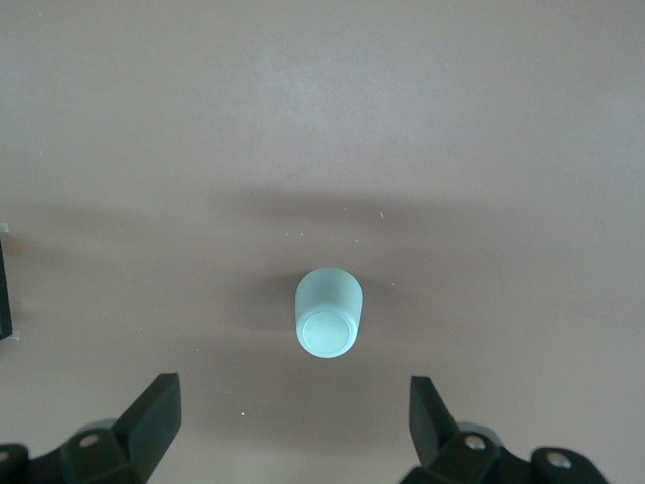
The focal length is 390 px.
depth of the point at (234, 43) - 15.1 in.
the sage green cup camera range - 14.1 in.
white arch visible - False.
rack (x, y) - Not in frame.
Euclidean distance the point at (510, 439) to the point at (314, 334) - 12.3 in.
